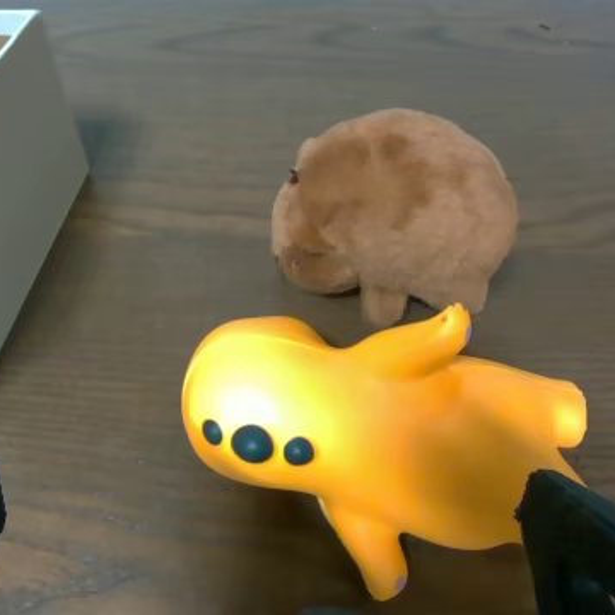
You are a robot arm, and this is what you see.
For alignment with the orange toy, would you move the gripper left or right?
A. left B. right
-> B
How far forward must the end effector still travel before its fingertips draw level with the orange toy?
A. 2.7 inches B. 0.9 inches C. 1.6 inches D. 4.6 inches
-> A
